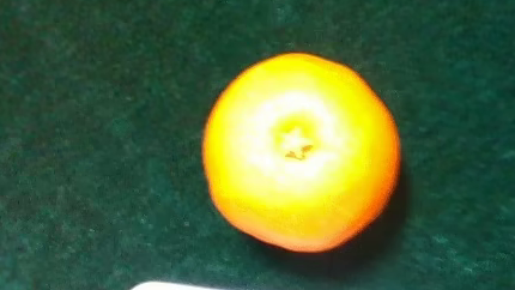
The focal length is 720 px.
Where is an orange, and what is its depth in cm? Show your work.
Position in the image: (302, 150)
Edges: (207, 121), (396, 184)
Size in pixels = √((396 − 207)² + (184 − 121)²) = 199 px
Real size ≈ 7.6 cm
Depth = focal length × real size ÷ size in pixels = 720 × 7.6 ÷ 199 = 27.5 cm
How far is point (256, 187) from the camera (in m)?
0.260
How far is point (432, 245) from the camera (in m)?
0.307
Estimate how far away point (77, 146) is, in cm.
32.1
